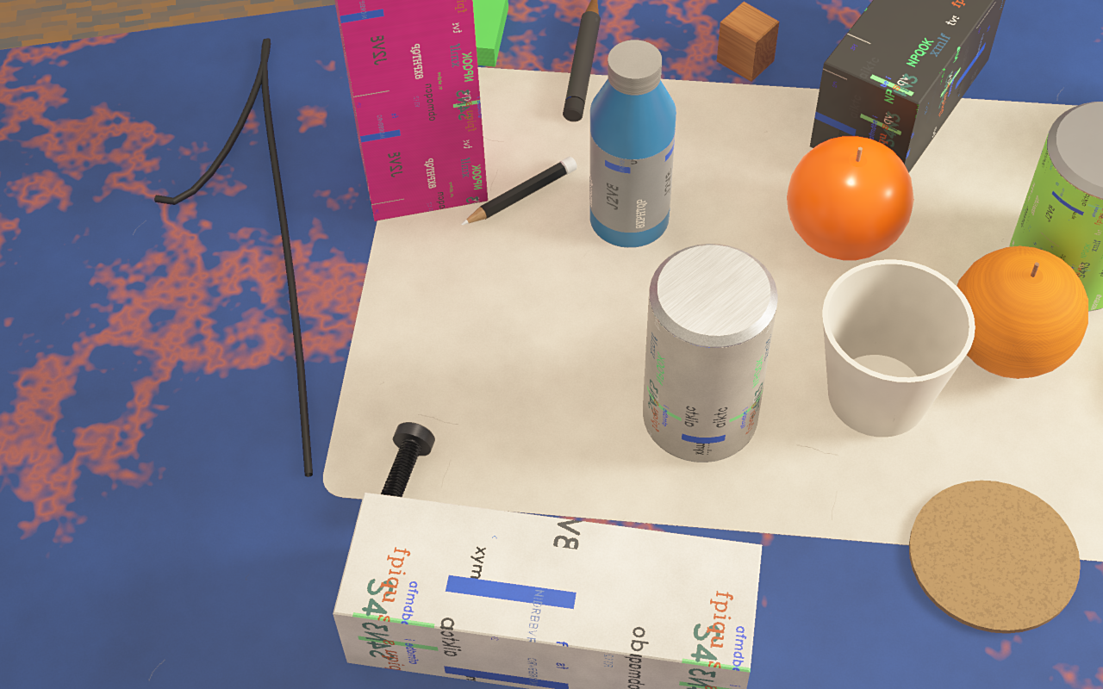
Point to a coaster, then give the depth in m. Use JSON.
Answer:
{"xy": [994, 556], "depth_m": 0.872}

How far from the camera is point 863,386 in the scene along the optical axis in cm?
87.1

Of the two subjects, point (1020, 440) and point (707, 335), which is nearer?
point (707, 335)

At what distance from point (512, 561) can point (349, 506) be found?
0.129 meters

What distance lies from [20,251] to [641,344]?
0.391 m

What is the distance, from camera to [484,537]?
821 millimetres

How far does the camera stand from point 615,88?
2.973ft

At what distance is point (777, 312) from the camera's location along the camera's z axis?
97.2 centimetres

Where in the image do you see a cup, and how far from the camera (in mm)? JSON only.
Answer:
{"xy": [892, 340], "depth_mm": 938}

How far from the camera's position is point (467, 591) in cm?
80.4

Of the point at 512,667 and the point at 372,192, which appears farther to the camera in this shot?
the point at 372,192

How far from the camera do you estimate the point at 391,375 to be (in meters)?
0.950

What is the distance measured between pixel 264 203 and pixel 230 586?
0.268 m

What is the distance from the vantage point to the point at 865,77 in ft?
3.197

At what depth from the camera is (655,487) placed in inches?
35.62

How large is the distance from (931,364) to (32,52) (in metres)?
0.636

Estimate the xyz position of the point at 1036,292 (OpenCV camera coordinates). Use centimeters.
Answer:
(26.6, -2.9, 89.2)

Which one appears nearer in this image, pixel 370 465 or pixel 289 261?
pixel 370 465

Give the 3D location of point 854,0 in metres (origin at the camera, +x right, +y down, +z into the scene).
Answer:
(0.210, -0.238, 1.122)
